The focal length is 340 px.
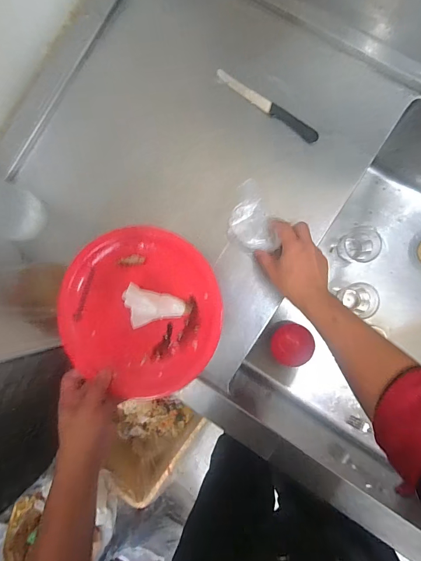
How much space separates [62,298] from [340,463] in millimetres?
693

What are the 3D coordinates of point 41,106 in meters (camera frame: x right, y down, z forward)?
(-0.313, -0.323, 0.630)

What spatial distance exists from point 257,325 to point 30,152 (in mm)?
518

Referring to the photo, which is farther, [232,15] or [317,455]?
[317,455]

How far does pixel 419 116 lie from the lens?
2.286 ft

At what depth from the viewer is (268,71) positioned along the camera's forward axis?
0.593 metres

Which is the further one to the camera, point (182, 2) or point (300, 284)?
point (182, 2)

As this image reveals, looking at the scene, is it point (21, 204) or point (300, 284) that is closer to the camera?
point (300, 284)

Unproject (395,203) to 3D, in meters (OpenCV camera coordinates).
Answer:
(0.453, -0.188, 0.832)

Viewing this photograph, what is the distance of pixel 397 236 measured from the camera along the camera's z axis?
0.835 metres

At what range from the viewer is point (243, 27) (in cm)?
59.1

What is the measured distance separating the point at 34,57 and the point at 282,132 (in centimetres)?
47.9

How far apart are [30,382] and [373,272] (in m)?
0.776

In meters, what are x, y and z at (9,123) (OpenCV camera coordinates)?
(-0.376, -0.293, 0.634)

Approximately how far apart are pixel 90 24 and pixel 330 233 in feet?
2.217

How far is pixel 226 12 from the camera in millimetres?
593

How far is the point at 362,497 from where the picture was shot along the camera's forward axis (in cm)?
54.0

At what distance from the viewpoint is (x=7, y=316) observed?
59.7 centimetres

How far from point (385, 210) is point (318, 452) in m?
0.592

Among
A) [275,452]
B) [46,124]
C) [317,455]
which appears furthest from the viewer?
[317,455]

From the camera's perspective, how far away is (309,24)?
0.549 meters

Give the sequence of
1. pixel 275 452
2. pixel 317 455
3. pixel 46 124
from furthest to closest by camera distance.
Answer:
pixel 317 455
pixel 46 124
pixel 275 452

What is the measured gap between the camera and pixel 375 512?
526 millimetres
